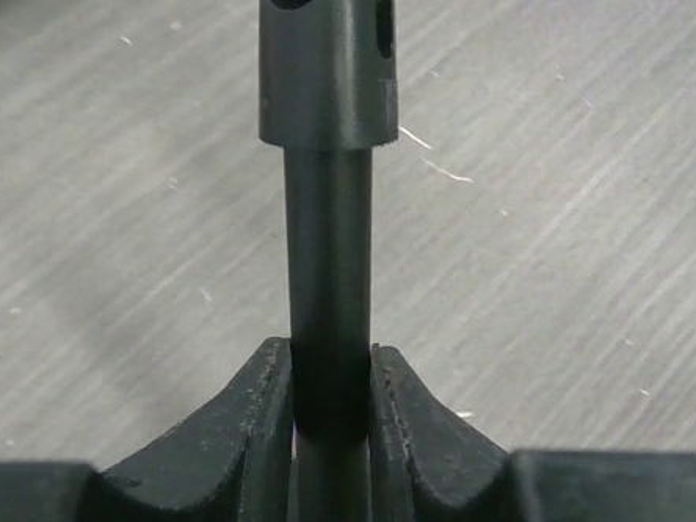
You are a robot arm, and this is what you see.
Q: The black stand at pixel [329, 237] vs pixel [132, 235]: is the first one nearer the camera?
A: Yep
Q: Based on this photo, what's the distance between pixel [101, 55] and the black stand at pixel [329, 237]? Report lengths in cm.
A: 20.0
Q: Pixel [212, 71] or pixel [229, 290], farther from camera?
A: pixel [212, 71]
